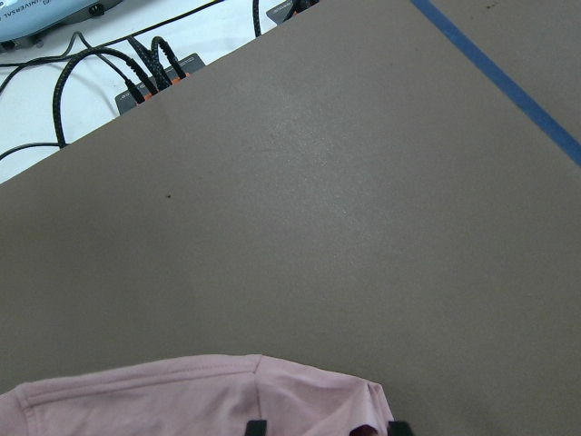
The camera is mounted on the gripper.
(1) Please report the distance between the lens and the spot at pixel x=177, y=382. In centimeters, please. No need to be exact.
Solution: 22cm from the camera.
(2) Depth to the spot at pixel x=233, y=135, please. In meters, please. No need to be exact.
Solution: 0.28m, roughly.
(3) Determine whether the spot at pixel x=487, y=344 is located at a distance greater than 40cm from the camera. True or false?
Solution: False
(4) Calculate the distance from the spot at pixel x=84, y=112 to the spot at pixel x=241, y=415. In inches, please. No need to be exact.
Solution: Around 14in.
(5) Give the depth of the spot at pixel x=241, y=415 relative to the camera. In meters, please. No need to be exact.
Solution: Estimated at 0.21m.
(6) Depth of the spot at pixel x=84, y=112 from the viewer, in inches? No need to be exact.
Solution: Maybe 17in.
